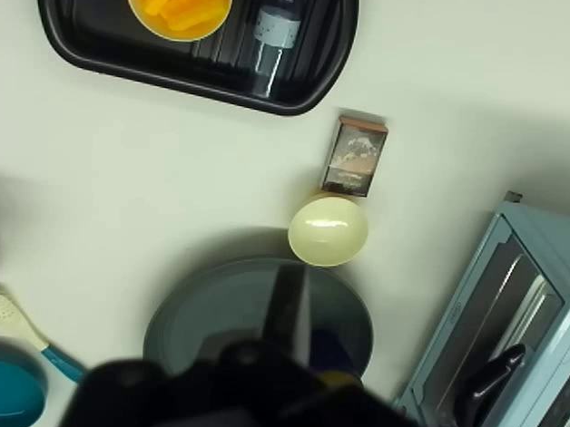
Prompt: From the small box at x=356, y=157, in which camera directions and by how much does the cream bowl at x=328, y=231 lie? Left/right, up/down, forward/back please. [centimeters] Count right and down and forward as positive. Return JSON.
Response: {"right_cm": -2.9, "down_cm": 7.5, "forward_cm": 2.5}

Prompt: Is the 2 cm finger gap too small to fit the small box at x=356, y=157? Return JSON.
Response: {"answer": true}

